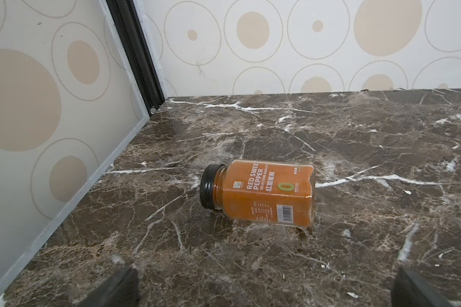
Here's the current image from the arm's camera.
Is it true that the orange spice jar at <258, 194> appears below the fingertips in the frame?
no
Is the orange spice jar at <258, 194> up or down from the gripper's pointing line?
down
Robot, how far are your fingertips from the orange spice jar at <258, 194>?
13.3 cm
